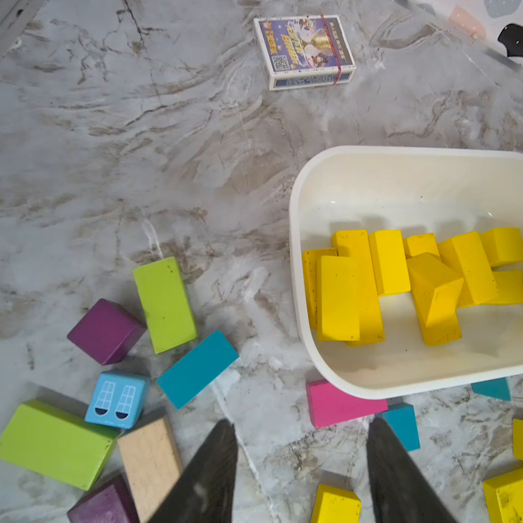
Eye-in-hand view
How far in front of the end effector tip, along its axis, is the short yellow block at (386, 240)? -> about 167 millimetres
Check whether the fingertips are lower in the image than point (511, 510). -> no
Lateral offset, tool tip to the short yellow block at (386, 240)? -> right by 67 millimetres
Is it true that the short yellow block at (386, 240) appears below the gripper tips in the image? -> no
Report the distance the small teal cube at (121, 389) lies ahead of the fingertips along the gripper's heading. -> about 79 millimetres
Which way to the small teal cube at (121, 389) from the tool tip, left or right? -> left
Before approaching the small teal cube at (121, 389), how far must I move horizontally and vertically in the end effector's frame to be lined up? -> left by 117 millimetres, down by 70 millimetres
